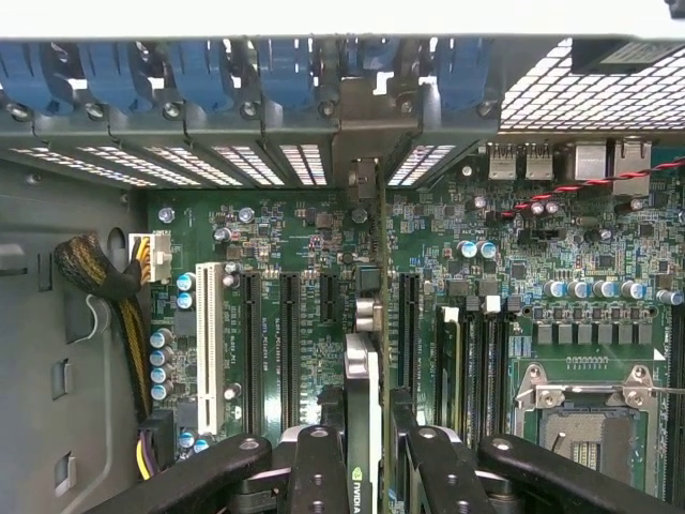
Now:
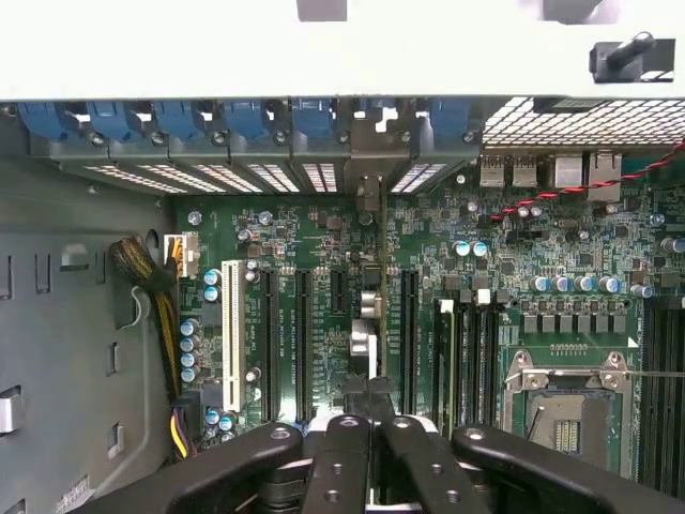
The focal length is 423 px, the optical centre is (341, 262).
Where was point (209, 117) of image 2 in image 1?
[159, 84]
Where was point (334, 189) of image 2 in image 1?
[323, 181]
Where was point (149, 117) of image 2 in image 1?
[83, 84]
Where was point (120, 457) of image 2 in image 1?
[71, 494]
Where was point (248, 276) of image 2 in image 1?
[227, 281]
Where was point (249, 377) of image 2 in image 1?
[228, 394]
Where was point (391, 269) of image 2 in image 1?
[388, 272]
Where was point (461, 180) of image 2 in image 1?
[468, 172]
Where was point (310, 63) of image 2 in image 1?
out of view
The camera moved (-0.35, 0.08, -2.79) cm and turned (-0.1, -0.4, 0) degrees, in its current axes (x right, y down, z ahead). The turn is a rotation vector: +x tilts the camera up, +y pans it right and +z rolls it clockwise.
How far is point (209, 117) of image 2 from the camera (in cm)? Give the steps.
Match in image 1: (159, 84)
Lens distortion: small
Corrected for the turn = (159, 84) rotated by (0.1, 0.4, 0) degrees = (162, 84)
Parallax in x = 162 - 209 = -47 px
Pixels from centre = 162 - 341 = -179 px
Depth = (focal length * move right - pixels from centre * move ahead) / parallax = (423 * (-0.35) - (-179) * (-2.79)) / (-47) = (-148.05 - 499.41) / (-47) = -647.46 / (-47) = 13.8 cm
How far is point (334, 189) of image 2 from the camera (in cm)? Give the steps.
Match in image 1: (323, 181)
Lens distortion: small
Corrected for the turn = (323, 181) rotated by (0.1, 0.4, 0) degrees = (326, 180)
Parallax in y = 180 - 189 = -9 px, too small to triangulate
Depth by eye ~ 22.3 cm
